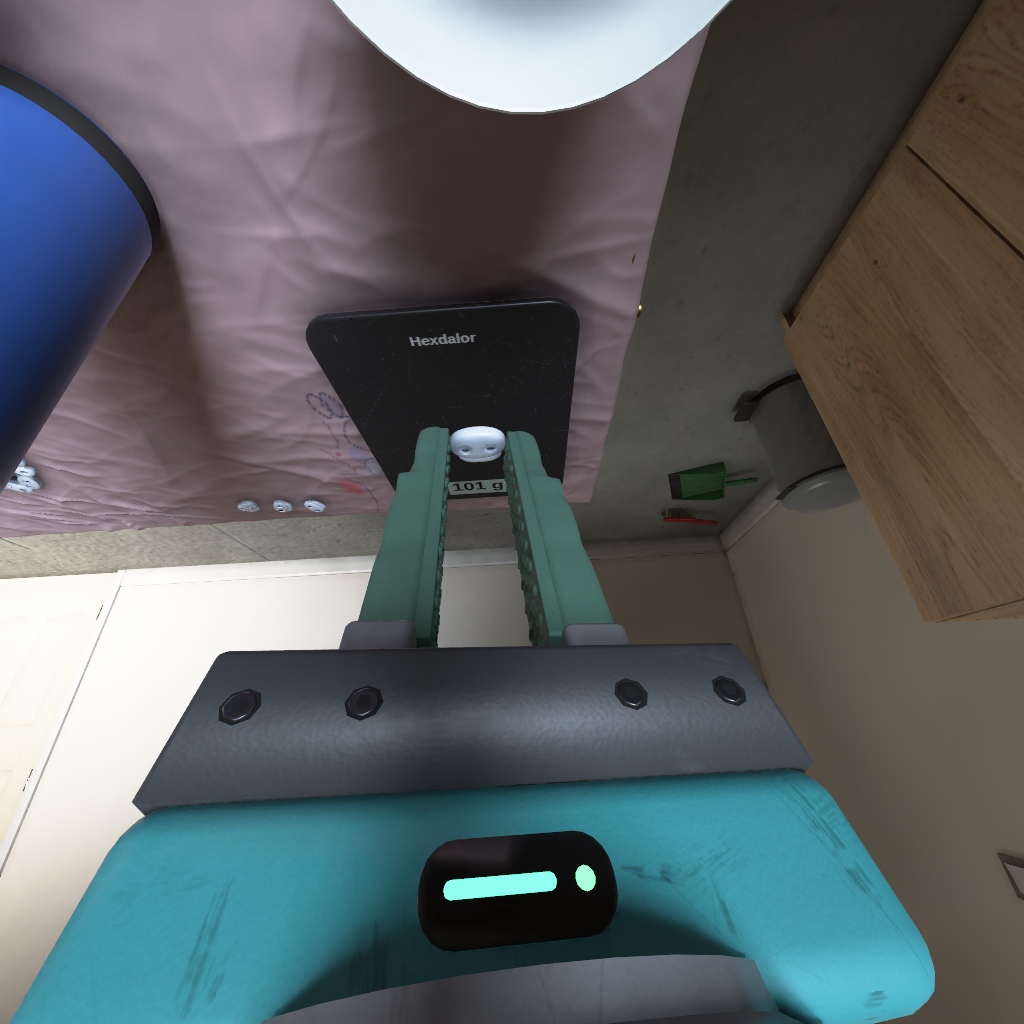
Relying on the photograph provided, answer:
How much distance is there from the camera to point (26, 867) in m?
1.809

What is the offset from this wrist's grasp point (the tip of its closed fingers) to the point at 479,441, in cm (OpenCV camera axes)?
(0.1, -0.2, -0.8)

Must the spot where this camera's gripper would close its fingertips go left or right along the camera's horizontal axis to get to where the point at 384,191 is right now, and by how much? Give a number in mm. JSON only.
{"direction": "left", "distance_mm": 48}

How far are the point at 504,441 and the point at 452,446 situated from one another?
20 mm

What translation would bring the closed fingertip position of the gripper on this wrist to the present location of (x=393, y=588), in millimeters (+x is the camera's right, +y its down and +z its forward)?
(-11, 41, -80)

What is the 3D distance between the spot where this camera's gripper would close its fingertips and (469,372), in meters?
0.135

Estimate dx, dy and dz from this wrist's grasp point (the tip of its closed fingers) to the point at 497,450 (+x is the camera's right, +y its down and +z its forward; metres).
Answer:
(0.008, 0.001, -0.002)

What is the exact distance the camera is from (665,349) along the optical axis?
1.166 m

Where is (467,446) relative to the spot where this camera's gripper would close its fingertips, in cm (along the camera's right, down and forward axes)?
(-0.4, 0.0, -0.3)

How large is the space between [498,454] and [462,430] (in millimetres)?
19

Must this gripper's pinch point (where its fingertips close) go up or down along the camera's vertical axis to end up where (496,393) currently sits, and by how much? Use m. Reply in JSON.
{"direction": "up", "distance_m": 0.060}

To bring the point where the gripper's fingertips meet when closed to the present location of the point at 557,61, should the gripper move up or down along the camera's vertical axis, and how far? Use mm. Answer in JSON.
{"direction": "up", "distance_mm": 93}

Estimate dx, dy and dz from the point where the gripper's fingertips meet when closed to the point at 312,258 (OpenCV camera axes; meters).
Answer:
(-0.095, -0.113, 0.058)

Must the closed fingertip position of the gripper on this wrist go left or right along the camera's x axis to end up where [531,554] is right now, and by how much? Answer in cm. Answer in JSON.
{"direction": "right", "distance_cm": 1.9}

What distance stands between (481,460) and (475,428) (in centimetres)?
1.7

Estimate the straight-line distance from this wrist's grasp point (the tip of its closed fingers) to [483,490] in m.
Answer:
0.252

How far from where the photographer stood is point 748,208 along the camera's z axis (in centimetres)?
85.3

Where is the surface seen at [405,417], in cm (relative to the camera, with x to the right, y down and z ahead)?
(-8.2, -7.3, 31.7)

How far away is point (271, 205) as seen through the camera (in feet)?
0.667

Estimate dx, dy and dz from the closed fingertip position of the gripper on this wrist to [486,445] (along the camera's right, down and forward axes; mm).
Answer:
(4, -1, -3)
